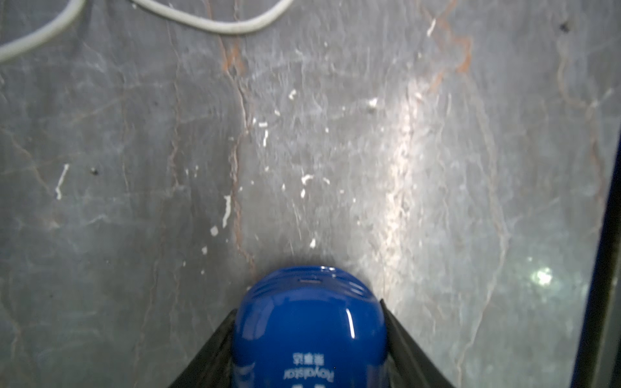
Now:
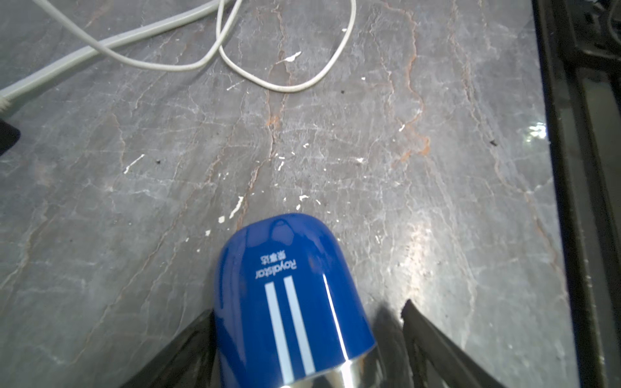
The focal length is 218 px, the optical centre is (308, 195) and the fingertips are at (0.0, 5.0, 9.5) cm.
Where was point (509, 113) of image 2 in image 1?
out of view
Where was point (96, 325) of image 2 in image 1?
[135, 363]
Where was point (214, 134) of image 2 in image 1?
[152, 105]
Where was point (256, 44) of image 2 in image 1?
out of view
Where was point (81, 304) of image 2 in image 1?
[108, 350]
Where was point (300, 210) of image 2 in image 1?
[307, 198]
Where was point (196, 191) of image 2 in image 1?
[167, 202]
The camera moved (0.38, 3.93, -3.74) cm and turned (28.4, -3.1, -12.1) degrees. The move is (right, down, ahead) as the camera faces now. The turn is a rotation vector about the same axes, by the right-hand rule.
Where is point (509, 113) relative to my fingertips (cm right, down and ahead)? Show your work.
Same point in image 1: out of view, so can't triangulate
Estimated depth ≈ 15.1 cm
Right of the camera ≈ 14.0 cm
Down from the camera ≈ -5.4 cm
From the fingertips = (right, down, depth) - fingertips = (14.0, -5.4, 15.1) - (0.0, 5.0, 9.5) = (14.0, -10.4, 5.6) cm
If I closed now, would that point be between the fingertips? no
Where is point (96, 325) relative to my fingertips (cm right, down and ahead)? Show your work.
Same point in image 1: (135, 363)
Lens distortion: small
With the camera's turn undone = (135, 363) rotated by (-28.4, 3.1, 12.1) degrees = (-33, 554)
Disparity in y = 554 - 325 = 229 px
Pixels from centre = 554 - 195 = 359 px
Depth = (focal length · move down - pixels from centre · move ahead) / disparity = (218 · 3.93 - 359 · (-3.74)) / 229 = (856.74 - (-1342.66)) / 229 = 2199.4 / 229 = 9.6 cm
Right of the camera ≈ -9.4 cm
Down from the camera ≈ 5.4 cm
From the fingertips = (right, down, depth) - fingertips = (-9.4, 5.4, 9.6) - (0.0, 5.0, 9.5) = (-9.4, 0.4, 0.1) cm
If I closed now, would that point be between the fingertips? no
